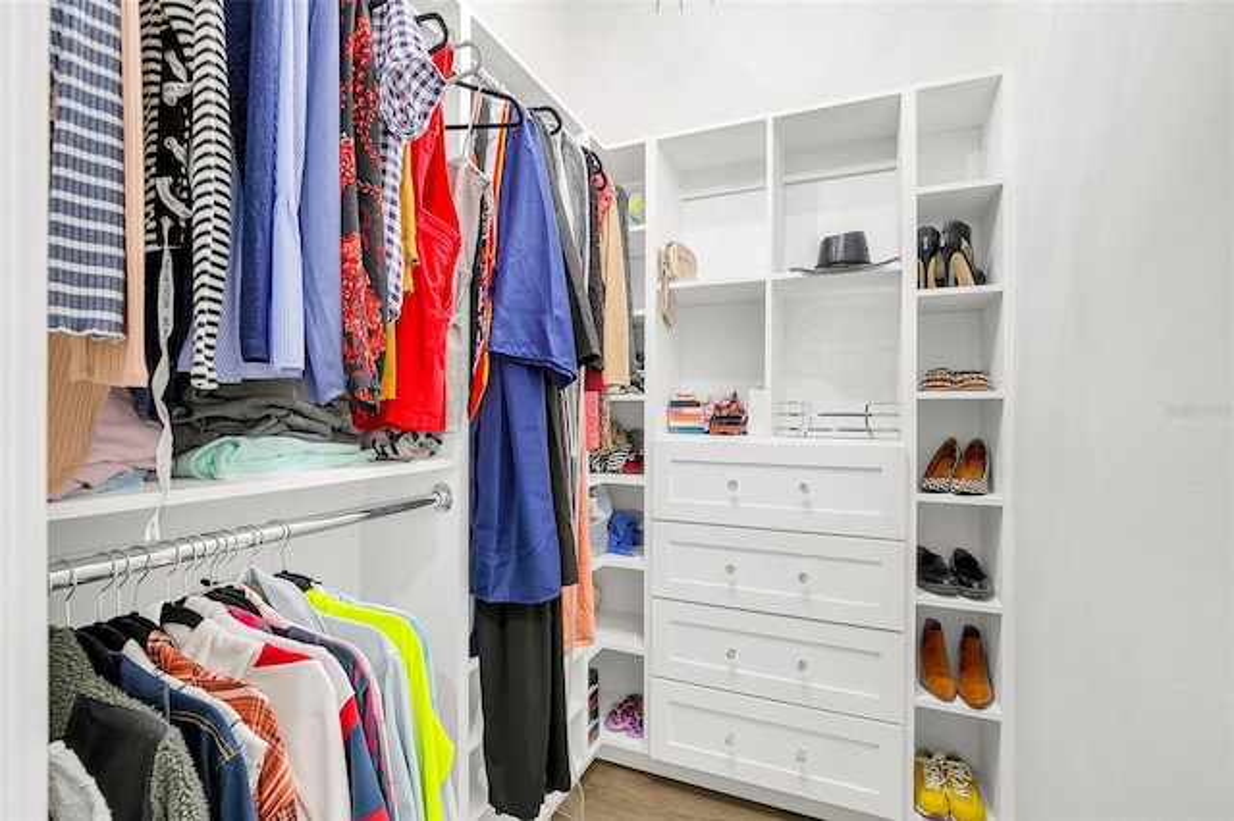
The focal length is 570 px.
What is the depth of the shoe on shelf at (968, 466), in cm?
173.9
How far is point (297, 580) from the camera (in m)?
0.951
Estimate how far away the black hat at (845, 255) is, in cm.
178.7
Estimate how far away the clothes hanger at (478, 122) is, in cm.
119.6
